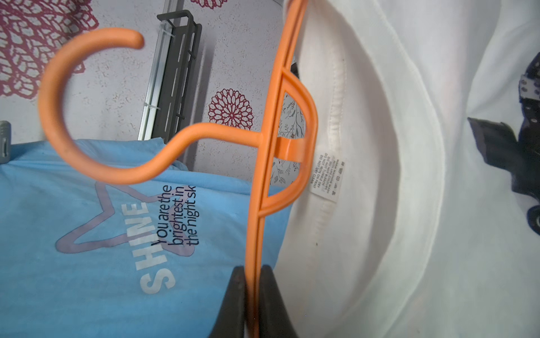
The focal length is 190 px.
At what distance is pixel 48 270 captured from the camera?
160 millimetres

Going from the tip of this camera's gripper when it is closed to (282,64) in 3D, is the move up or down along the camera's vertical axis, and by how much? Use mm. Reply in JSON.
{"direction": "up", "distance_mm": 85}

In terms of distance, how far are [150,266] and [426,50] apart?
26.4 centimetres

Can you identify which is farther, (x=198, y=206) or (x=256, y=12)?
(x=256, y=12)

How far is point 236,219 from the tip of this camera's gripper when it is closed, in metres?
0.232

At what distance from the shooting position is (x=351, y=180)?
0.322 ft

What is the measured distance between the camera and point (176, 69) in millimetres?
498

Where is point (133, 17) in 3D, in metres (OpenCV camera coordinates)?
(-0.322, -0.368, 0.495)

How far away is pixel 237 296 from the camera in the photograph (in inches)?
2.80

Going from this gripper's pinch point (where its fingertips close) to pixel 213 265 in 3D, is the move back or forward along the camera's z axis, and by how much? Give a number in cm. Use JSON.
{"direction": "forward", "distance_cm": 12.8}

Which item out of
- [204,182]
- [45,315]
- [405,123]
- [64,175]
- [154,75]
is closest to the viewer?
[405,123]

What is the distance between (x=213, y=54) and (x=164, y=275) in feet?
1.945

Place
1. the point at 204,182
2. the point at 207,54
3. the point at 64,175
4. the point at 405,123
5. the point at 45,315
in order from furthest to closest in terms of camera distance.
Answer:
the point at 207,54 > the point at 204,182 > the point at 64,175 > the point at 45,315 > the point at 405,123

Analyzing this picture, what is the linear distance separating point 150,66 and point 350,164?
0.579 meters

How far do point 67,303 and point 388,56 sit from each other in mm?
259

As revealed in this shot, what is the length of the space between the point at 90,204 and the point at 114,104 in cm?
33.8

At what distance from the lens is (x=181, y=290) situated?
7.32 inches

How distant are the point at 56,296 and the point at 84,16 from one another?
1.885 ft

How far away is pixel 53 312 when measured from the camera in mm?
140

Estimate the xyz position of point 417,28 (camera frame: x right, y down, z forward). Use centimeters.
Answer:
(7.6, -6.1, 8.8)

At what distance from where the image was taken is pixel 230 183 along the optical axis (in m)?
0.373

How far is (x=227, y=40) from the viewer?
616mm

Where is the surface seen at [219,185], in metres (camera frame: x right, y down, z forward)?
(-0.071, 0.032, 0.362)

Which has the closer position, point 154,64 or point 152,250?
point 152,250

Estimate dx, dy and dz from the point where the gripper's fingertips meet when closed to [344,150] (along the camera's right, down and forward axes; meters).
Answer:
(0.045, -0.059, 0.003)

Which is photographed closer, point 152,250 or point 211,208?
point 152,250

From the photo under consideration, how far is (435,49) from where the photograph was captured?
0.090 meters
